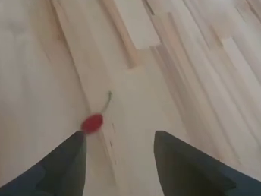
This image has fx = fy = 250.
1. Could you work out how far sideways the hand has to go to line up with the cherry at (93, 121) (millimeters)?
Roughly 19 millimeters left.
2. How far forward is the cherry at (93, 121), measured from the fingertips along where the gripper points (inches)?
7.2 inches from the fingertips.
